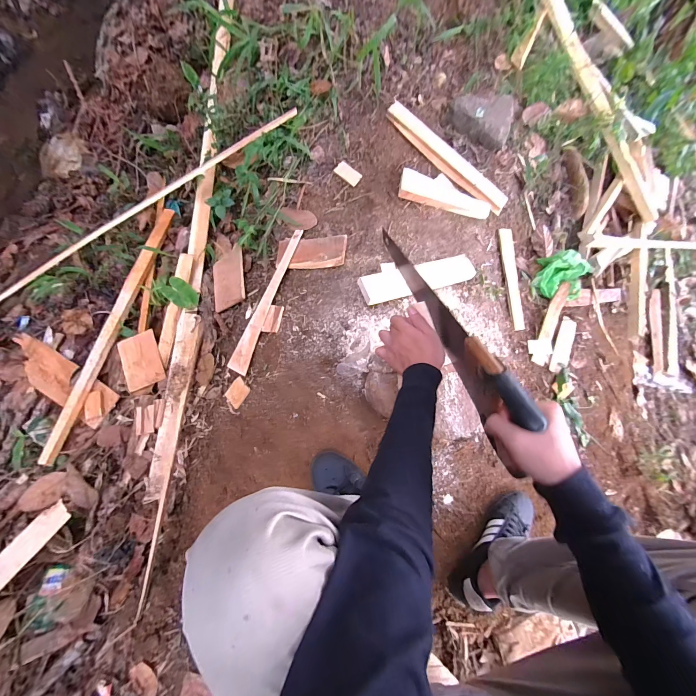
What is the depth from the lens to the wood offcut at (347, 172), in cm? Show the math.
Edge pixels: (336, 165), (358, 182)
Real size parallel to the image plane ≈ 7.6 cm
Apparent size = √((358 − 336)² + (182 − 165)²) = 28 px
Focal length ≈ 310 px
Depth = focal length × real size ÷ apparent size = 310 × 7.6 ÷ 28 = 84.1 cm
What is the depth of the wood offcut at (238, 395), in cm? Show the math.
Edge pixels: (245, 381), (228, 405)
Real size parallel to the image plane ≈ 7.2 cm
Apparent size = √((245 − 228)² + (405 − 381)²) = 29 px
Depth = focal length × real size ÷ apparent size = 310 × 7.2 ÷ 29 = 77.0 cm
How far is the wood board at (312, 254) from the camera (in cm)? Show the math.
Edge pixels: (277, 256), (346, 250)
Real size parallel to the image plane ≈ 17.9 cm
Apparent size = √((346 − 277)² + (256 − 250)²) = 69 px
Depth = focal length × real size ÷ apparent size = 310 × 17.9 ÷ 69 = 80.4 cm
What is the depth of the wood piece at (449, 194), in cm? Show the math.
Edge pixels: (400, 181), (490, 206)
Real size parallel to the image plane ≈ 24.8 cm
Apparent size = √((490 − 400)² + (206 − 181)²) = 93 px
Depth = focal length × real size ÷ apparent size = 310 × 24.8 ÷ 93 = 82.7 cm
